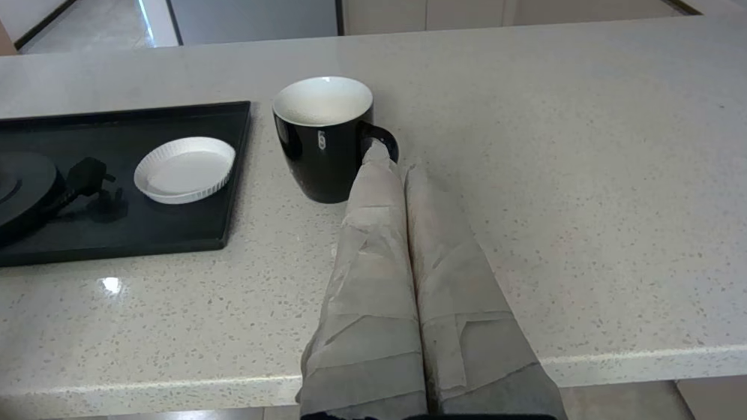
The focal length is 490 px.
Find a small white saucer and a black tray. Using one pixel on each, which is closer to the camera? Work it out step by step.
Small white saucer: at (184, 169), depth ≈ 47.8 cm
Black tray: at (66, 132), depth ≈ 53.5 cm
Compare the depths: 47.8 < 53.5
Closer to the camera: small white saucer
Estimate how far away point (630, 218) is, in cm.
42.0
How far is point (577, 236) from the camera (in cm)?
40.6
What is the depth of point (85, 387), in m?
0.324
